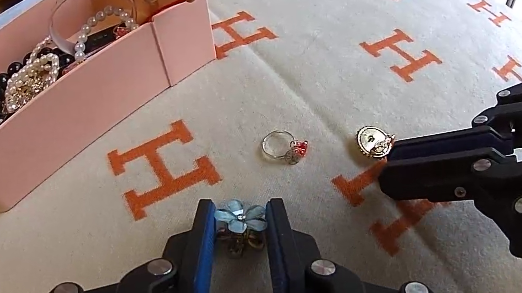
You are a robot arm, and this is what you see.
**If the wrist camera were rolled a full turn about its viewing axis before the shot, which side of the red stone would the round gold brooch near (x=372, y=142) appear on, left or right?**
right

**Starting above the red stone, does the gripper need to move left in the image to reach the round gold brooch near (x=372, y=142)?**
no

